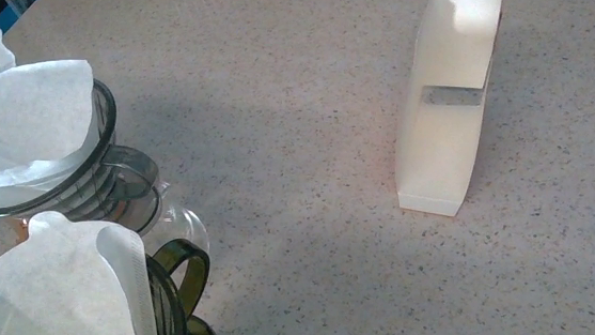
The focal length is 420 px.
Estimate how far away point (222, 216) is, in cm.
39.7
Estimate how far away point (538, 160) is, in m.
0.352
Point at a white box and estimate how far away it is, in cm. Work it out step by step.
Location: (445, 107)
Edge pixels: (406, 92), (483, 105)
Apparent span = sqrt((483 - 406)**2 + (105 - 92)**2) = 78 px
True span ~ 5.6 cm
Depth = focal length * true span / apparent span = 420 * 5.6 / 78 = 30.2 cm
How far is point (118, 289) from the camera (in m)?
0.159
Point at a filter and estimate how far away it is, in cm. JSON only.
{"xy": [40, 299], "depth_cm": 18.1}
